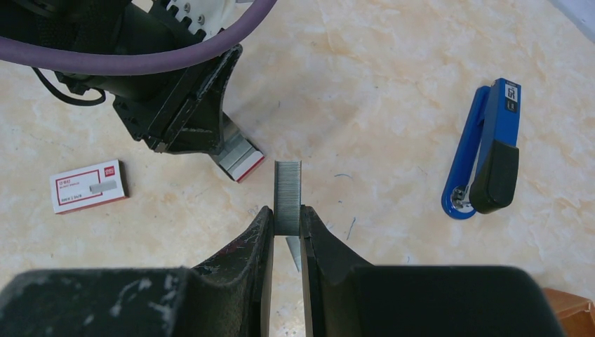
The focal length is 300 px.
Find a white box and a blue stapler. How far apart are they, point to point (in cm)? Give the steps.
White box: pixel (90, 186), depth ~ 29.8 cm
Blue stapler: pixel (490, 131), depth ~ 28.9 cm
Gap in the image plane ~ 39.5 cm
Depth gap = 29.8 - 28.9 = 0.9 cm
Straight-line distance = sqrt(gap in the image plane**2 + depth gap**2) = sqrt(39.5**2 + 0.9**2) = 39.5 cm
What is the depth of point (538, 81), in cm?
35.1
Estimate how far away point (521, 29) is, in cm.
36.2
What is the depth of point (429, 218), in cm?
31.8
